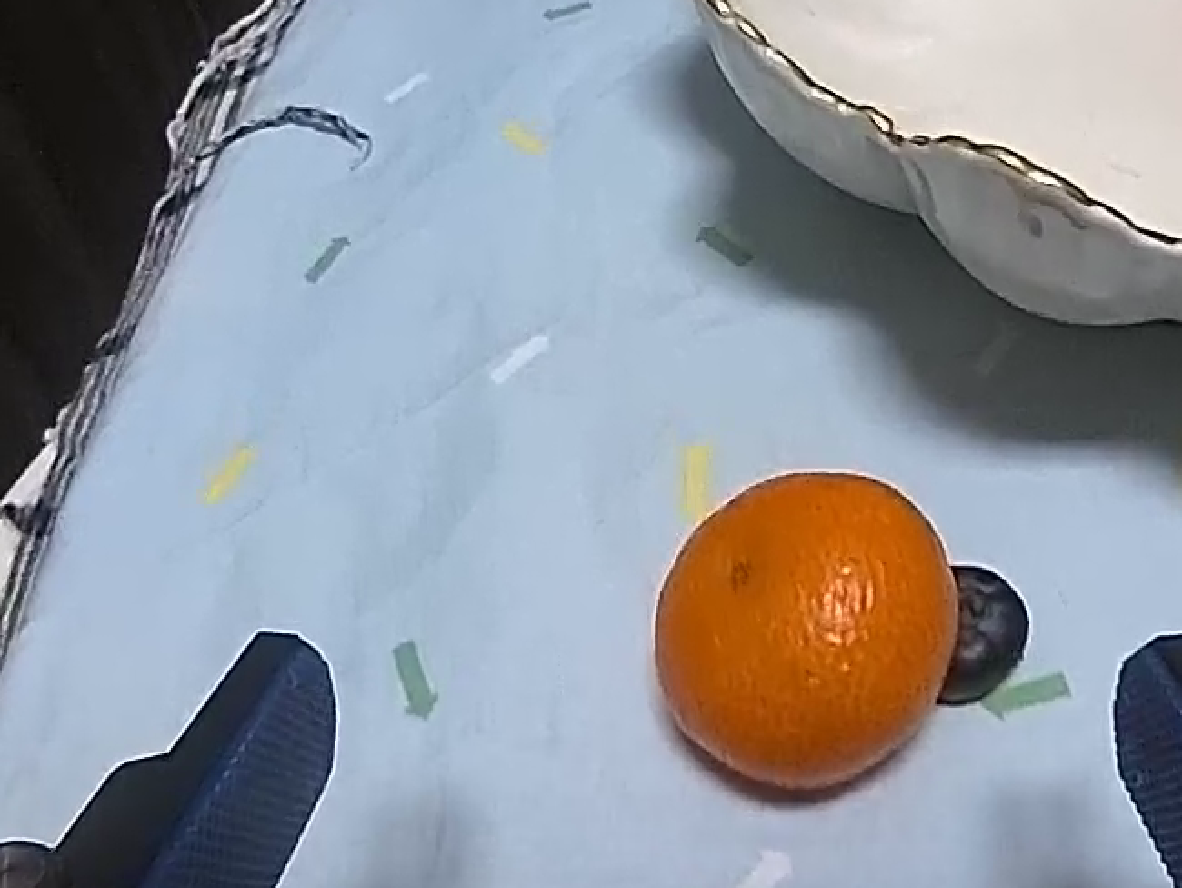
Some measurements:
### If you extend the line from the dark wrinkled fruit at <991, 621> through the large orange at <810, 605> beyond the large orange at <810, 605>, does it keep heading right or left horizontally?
left

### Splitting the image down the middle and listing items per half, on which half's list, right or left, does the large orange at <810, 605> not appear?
left

